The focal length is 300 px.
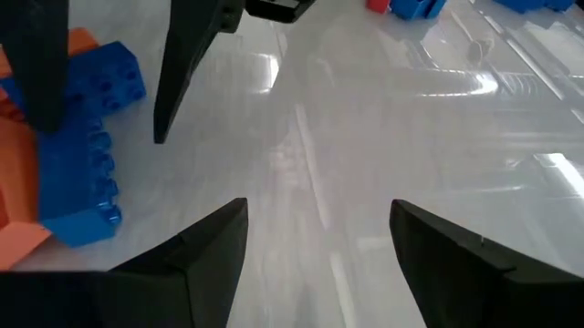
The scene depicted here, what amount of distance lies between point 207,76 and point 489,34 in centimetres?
35.1

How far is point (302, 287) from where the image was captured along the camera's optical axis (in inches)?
6.08

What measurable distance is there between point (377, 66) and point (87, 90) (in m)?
0.232

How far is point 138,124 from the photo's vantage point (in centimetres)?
19.2

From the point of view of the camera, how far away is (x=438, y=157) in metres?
0.226

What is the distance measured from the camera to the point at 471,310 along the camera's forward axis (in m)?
0.067

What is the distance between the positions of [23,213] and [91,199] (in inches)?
0.96

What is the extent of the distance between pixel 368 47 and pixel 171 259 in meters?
0.285

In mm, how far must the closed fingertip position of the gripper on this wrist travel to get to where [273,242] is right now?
65

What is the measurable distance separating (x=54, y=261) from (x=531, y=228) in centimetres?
28.7

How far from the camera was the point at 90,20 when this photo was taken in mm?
241

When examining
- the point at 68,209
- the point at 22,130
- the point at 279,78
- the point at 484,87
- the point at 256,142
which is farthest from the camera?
the point at 484,87

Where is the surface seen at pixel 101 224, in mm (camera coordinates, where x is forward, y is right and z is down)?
(136, -88, 29)

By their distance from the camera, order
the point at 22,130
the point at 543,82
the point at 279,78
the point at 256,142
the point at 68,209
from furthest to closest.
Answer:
1. the point at 543,82
2. the point at 279,78
3. the point at 256,142
4. the point at 22,130
5. the point at 68,209

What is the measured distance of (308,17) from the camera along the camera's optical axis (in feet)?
1.001

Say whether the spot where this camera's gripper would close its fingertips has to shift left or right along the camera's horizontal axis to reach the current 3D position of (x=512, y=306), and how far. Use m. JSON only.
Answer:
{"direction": "right", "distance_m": 0.031}

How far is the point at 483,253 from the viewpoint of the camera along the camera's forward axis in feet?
0.213

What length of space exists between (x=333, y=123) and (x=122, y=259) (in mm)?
160

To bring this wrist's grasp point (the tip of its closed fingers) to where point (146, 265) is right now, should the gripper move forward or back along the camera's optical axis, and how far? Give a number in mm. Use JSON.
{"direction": "back", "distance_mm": 49}

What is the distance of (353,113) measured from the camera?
0.771ft

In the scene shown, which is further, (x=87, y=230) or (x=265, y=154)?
(x=265, y=154)

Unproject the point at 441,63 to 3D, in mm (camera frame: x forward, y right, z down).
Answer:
(303, 154, -102)

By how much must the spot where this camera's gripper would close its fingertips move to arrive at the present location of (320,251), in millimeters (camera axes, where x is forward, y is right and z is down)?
(58, 6, 32)

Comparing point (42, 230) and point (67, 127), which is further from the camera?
point (67, 127)

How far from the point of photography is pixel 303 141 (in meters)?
0.209

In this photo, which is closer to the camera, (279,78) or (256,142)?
(256,142)

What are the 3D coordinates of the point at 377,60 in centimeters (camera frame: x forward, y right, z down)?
(28.4, 8.3, -9.8)
